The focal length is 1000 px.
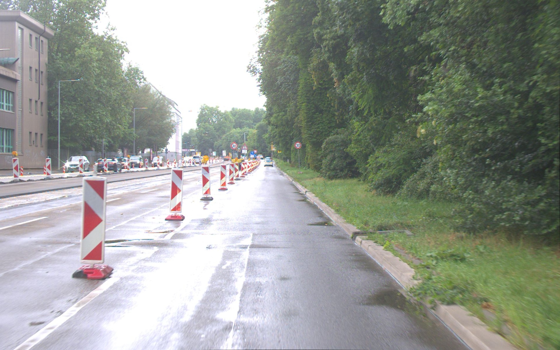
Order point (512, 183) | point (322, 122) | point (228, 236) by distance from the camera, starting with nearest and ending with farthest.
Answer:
1. point (512, 183)
2. point (228, 236)
3. point (322, 122)

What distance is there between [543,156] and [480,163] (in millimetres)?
1999

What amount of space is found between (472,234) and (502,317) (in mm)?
7073

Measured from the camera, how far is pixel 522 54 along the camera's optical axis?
15.0 metres

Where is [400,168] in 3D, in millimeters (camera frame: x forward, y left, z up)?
(30847, -3772, 86)

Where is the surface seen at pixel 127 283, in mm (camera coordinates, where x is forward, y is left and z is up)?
(12178, 1831, -1352)

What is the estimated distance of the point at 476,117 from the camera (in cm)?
1445

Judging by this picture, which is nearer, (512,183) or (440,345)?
(440,345)

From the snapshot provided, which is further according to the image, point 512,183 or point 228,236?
point 228,236

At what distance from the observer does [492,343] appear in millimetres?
8004

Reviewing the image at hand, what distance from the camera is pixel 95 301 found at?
10643mm

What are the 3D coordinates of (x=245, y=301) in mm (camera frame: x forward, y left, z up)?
(11024, 360, -1421)

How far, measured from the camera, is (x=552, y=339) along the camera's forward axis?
24.5ft

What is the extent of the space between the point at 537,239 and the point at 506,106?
7.01 ft

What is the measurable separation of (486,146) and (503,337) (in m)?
9.38

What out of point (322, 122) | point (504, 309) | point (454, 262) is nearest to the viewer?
point (504, 309)

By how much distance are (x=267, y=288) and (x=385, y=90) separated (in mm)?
19788

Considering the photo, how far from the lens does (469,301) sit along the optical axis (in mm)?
9900

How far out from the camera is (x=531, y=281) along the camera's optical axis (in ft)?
34.8

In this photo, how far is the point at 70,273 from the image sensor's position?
1306 centimetres

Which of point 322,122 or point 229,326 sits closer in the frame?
point 229,326

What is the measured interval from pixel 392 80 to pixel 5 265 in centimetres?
1851

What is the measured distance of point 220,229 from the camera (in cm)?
2105
